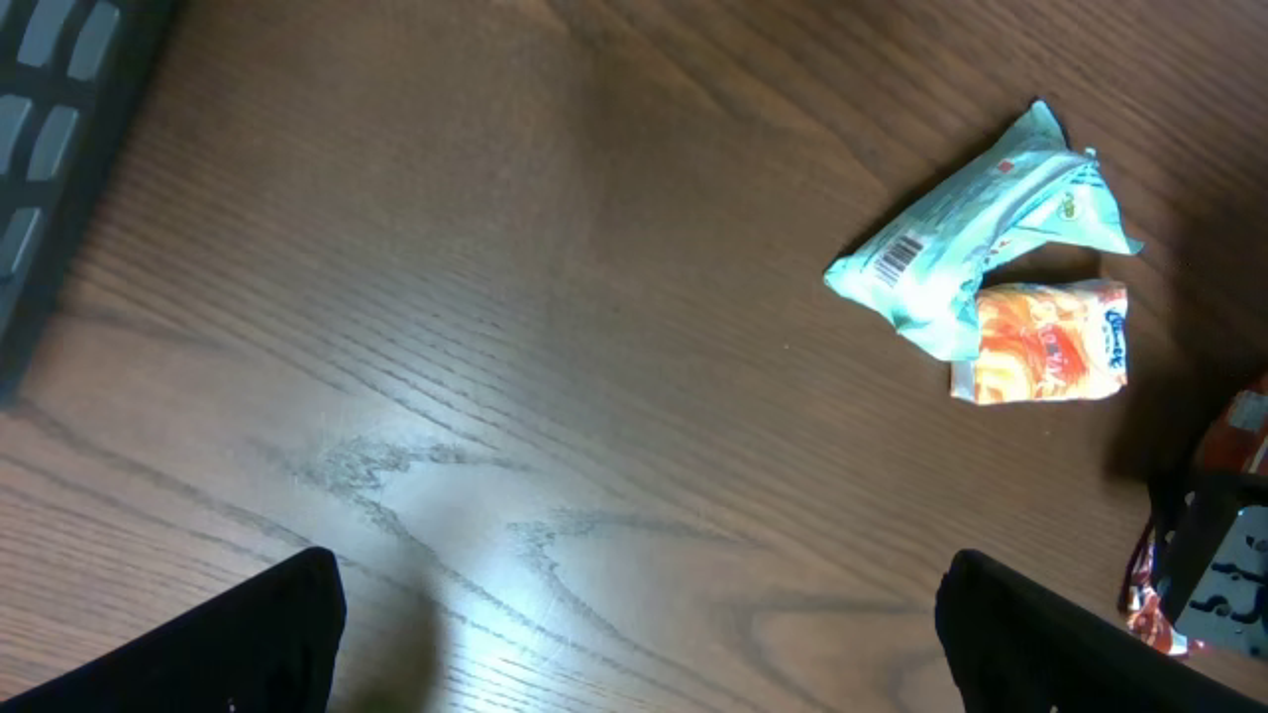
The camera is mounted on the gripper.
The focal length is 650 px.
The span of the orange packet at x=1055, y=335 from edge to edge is 7 cm.
